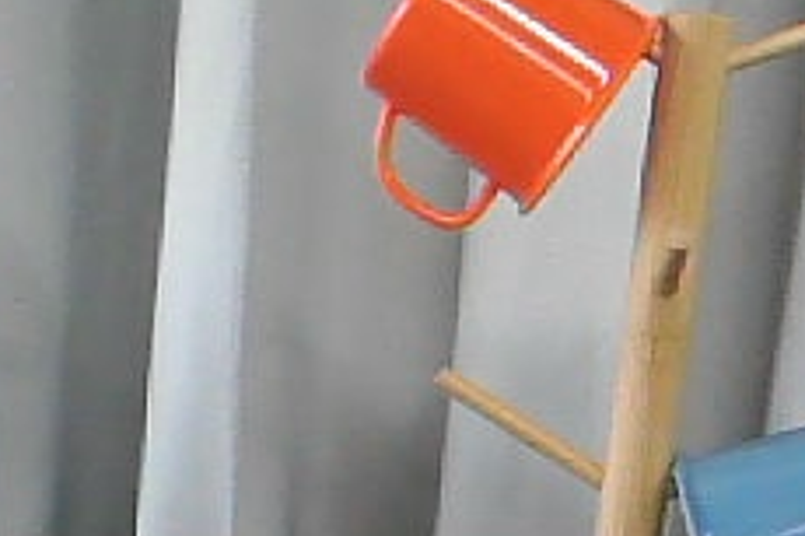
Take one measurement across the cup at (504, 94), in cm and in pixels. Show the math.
Actual size ≈ 6.7 cm
Edge pixels: (394, 18), (579, 146)
Size in the image = √((579 - 394)² + (146 - 18)²) = 225 px
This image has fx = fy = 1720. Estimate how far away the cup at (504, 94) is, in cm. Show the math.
Depth = focal length × actual size / size in the image = 1720 × 6.7 / 225 = 51.2 cm
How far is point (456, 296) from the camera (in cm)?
74.5
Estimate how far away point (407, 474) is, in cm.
76.3
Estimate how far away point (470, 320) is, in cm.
72.3
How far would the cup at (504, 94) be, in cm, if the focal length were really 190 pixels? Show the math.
Depth = focal length × actual size / size in the image = 190 × 6.7 / 225 = 5.7 cm
